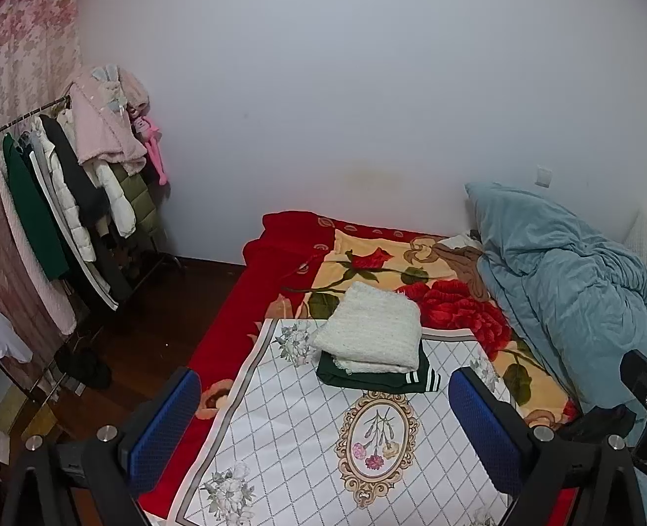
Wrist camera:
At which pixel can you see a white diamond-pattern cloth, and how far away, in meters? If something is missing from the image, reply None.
[300, 444], 0.66 m

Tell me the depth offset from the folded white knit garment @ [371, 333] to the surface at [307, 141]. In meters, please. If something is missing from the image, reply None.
It's 0.48 m deeper.

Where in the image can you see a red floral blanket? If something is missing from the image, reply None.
[364, 266]

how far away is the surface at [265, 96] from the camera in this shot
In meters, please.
1.23 m, roughly.

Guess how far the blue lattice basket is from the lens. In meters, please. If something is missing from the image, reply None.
None

